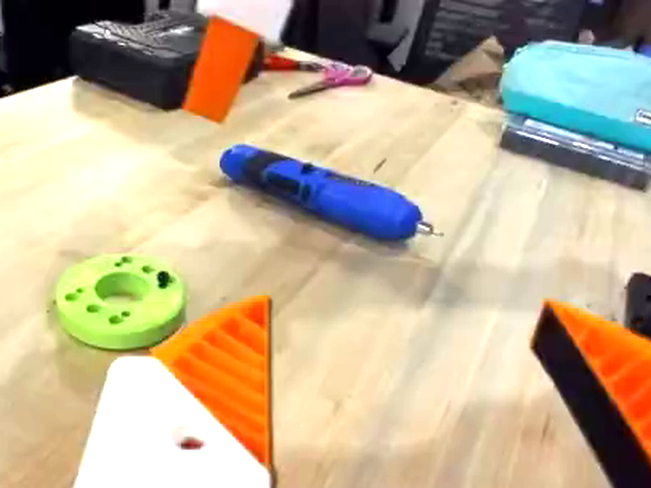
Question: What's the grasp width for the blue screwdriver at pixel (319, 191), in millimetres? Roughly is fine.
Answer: Approx. 44 mm.

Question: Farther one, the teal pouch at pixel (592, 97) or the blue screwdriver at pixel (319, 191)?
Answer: The teal pouch.

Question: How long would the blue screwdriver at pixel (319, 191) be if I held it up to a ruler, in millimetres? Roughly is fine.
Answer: Approx. 218 mm.

